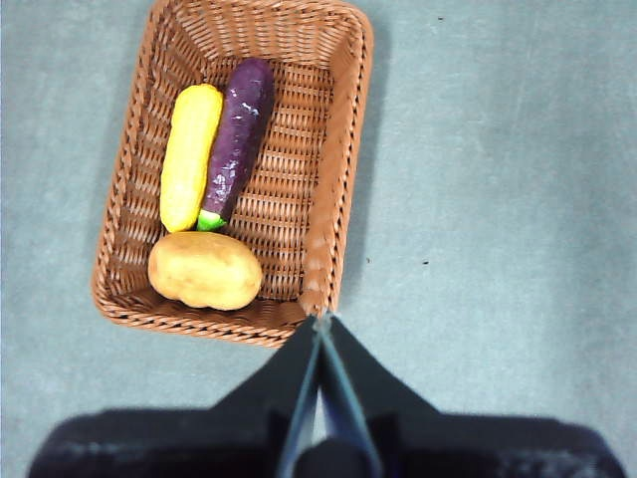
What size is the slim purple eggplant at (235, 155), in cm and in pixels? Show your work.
Physical size ≈ 15.1 cm
Edges: (219, 226), (258, 58)
Size in the image = √((258 - 219)² + (226 - 58)²) = 172 px
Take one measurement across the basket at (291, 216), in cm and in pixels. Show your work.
Physical size ≈ 19.4 cm
Edges: (120, 148), (354, 180)
Size in the image = √((354 - 120)² + (180 - 148)²) = 236 px
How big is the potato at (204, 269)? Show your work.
Physical size ≈ 9.0 cm
Edges: (148, 264), (262, 275)
Size in the image = √((262 - 148)² + (275 - 264)²) = 115 px
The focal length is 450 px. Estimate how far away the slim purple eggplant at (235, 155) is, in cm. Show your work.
Depth = focal length × physical size / size in the image = 450 × 15.1 / 172 = 39.5 cm
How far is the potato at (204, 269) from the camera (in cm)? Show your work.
Depth = focal length × physical size / size in the image = 450 × 9.0 / 115 = 35.2 cm
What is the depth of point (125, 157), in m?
0.371
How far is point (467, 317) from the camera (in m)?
0.411
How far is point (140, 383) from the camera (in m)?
0.405
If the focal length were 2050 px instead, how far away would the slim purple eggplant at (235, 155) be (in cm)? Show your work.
Depth = focal length × physical size / size in the image = 2050 × 15.1 / 172 = 180.0 cm
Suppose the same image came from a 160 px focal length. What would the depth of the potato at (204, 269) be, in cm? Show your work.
Depth = focal length × physical size / size in the image = 160 × 9.0 / 115 = 12.5 cm
